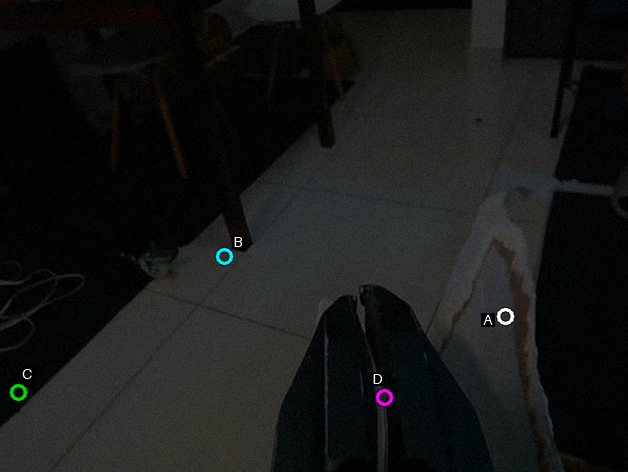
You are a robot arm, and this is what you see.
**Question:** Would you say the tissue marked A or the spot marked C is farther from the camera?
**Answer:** The spot marked C.

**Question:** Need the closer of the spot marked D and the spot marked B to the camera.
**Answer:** The spot marked D.

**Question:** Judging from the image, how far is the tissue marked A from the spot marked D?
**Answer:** 51 mm.

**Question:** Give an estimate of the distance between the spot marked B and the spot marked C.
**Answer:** 549 mm.

